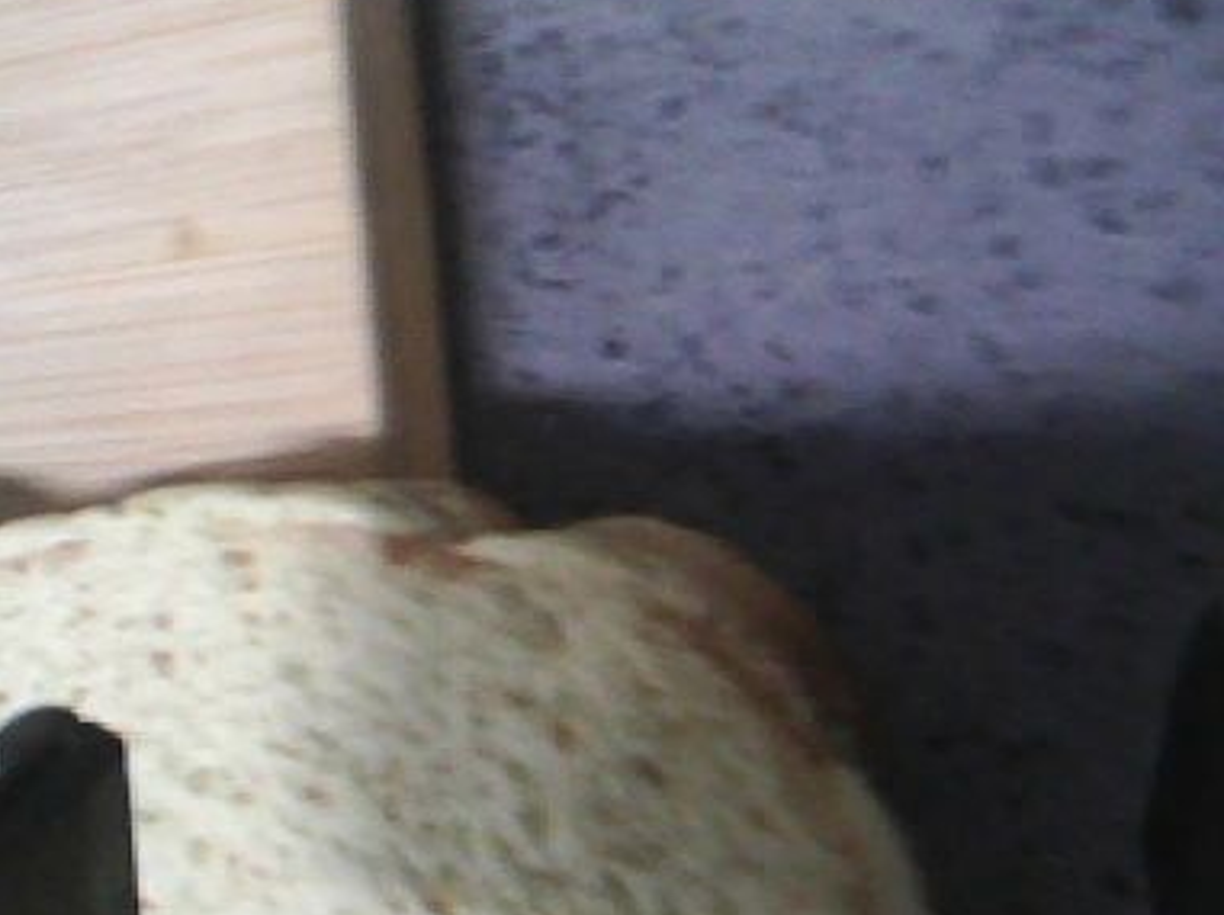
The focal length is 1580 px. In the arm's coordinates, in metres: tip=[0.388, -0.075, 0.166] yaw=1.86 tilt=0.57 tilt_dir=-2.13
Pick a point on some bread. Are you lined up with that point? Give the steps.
Bread: at (528, 881)
Spot straight below the gripper: (747, 752)
Offset right in the picture ≈ -0.022 m
Offset up in the picture ≈ -0.013 m
Picture right, in the arm's axes = (cos(yaw), sin(yaw)) = (cos(1.86), sin(1.86)) = (-0.285, 0.958)
Picture up, in the arm's axes = (-sin(yaw), cos(yaw)) = (-0.958, -0.285)
Move = offset right × picture right + offset up × picture up = -0.022 × (-0.285, 0.958) + (-0.013) × (-0.958, -0.285) = (0.019, -0.017) m
Target = tip + move = (0.388, -0.075) + (0.019, -0.017) = (0.407, -0.092) m
Length of the move = √(0.019² + (-0.017)²) = 0.025 m
Lined up (within 0.02 m)? 0.025 ≥ 0.02, so no
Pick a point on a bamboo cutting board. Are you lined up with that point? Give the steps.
Bamboo cutting board: at (36, 191)
Spot straight below the gripper: (747, 752)
Offset right in the picture ≈ -0.092 m
Offset up in the picture ≈ 0.060 m
Picture right, in the arm's axes = (cos(yaw), sin(yaw)) = (cos(1.86), sin(1.86)) = (-0.285, 0.958)
Picture up, in the arm's axes = (-sin(yaw), cos(yaw)) = (-0.958, -0.285)
Move = offset right × picture right + offset up × picture up = -0.092 × (-0.285, 0.958) + 0.060 × (-0.958, -0.285) = (-0.031, -0.105) m
Target = tip + move = (0.388, -0.075) + (-0.031, -0.105) = (0.357, -0.180) m
Length of the move = √((-0.031)² + (-0.105)²) = 0.109 m
Lined up (within 0.02 m)? 0.109 ≥ 0.02, so no
